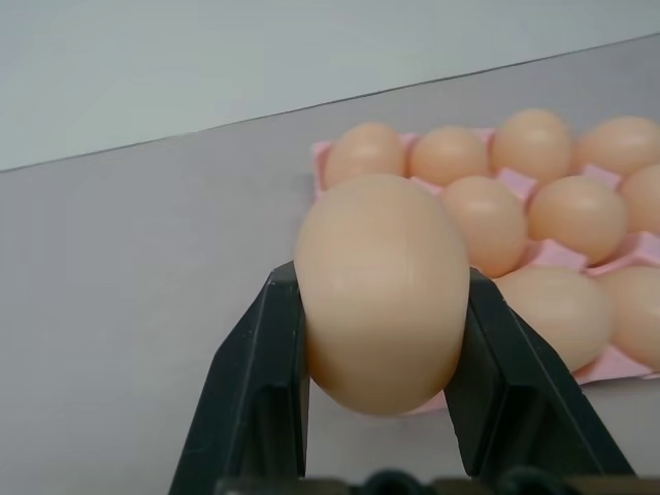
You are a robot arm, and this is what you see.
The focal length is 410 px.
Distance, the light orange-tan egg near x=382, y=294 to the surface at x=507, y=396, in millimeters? 25mm
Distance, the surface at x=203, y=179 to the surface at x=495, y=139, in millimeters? 158mm
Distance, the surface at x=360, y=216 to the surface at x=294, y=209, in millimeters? 141mm
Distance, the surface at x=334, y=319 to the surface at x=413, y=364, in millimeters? 16mm
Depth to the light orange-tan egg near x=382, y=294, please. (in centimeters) 6.7cm
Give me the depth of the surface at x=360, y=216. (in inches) 2.9in
